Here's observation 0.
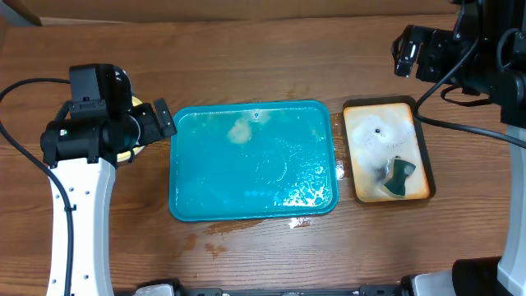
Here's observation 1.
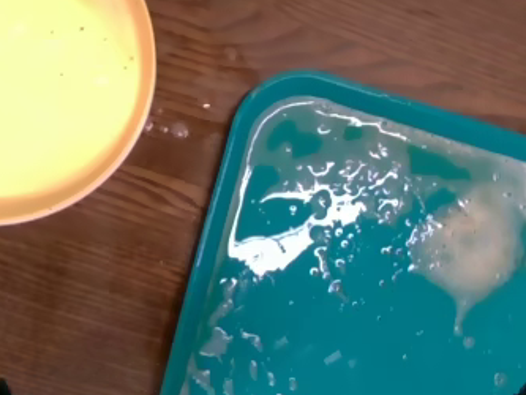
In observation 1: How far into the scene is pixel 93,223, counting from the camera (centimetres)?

31.1

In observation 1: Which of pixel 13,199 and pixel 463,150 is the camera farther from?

pixel 463,150

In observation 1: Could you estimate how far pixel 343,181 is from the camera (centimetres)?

33.3

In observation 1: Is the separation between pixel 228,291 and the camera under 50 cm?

yes

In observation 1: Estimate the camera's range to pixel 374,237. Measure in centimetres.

33.3

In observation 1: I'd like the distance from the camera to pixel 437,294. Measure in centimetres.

33.7

